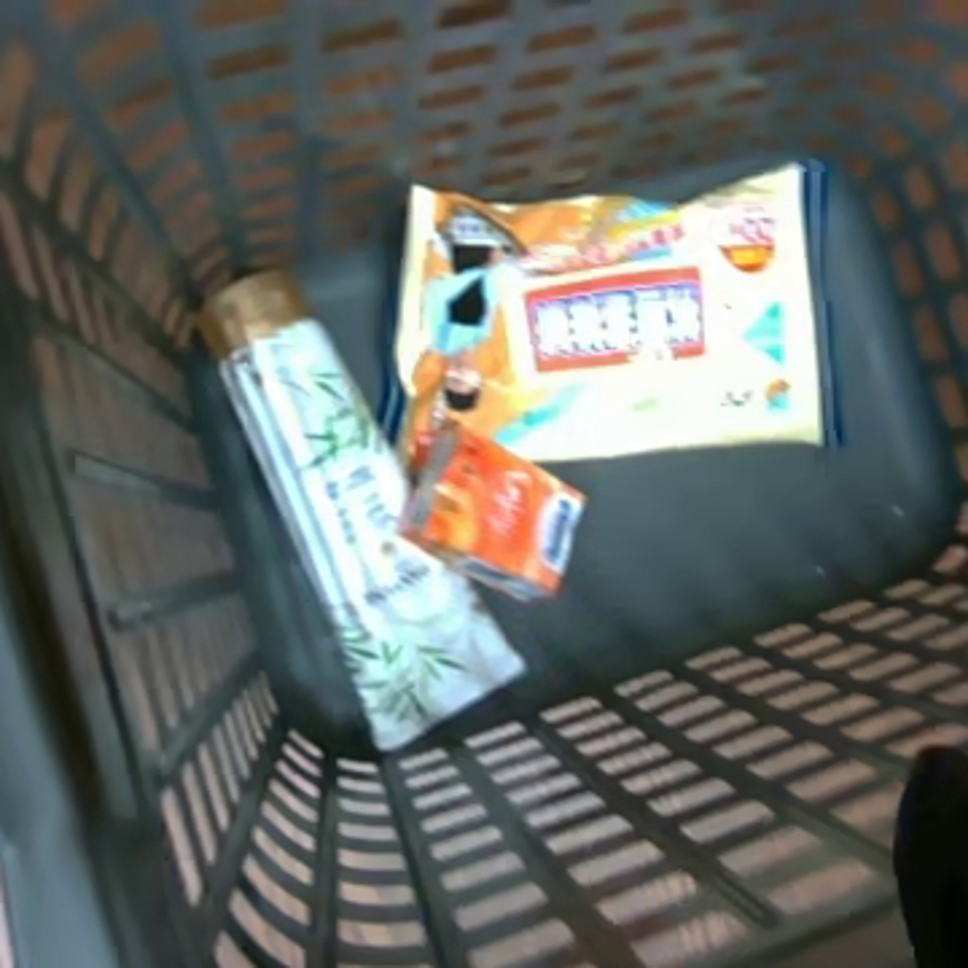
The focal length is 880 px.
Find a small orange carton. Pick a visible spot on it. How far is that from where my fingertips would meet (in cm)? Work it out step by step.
Where the fingertips would meet: pixel (414, 795), depth ≈ 9.5 cm
Small orange carton: pixel (493, 512), depth ≈ 37.5 cm
Forward = object depth - fingertip depth = 37.5 - 9.5 = 28.0 cm
Right of the fingertips ≈ 3.1 cm
Down from the fingertips ≈ -2.3 cm
Total distance = sqrt(forward^2 + right^2 + down^2) = sqrt(28.0^2 + 3.1^2 + (-2.3)^2) = 28.3 cm
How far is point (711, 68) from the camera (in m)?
0.349
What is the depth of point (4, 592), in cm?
14.9
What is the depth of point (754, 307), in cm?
41.2
